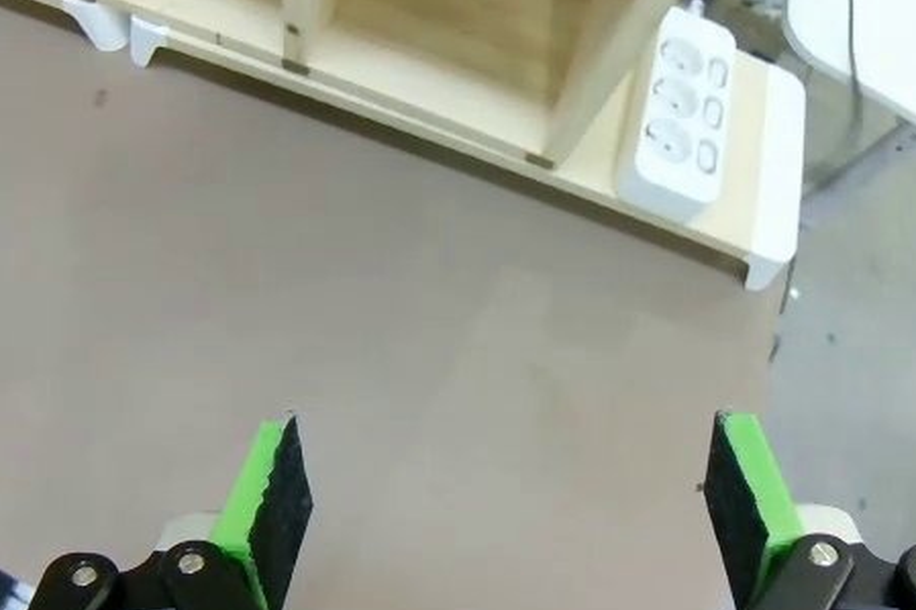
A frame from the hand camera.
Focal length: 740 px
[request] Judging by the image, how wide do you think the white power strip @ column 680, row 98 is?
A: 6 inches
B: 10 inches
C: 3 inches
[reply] C: 3 inches
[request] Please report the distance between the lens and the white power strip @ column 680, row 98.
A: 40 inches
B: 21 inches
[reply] B: 21 inches
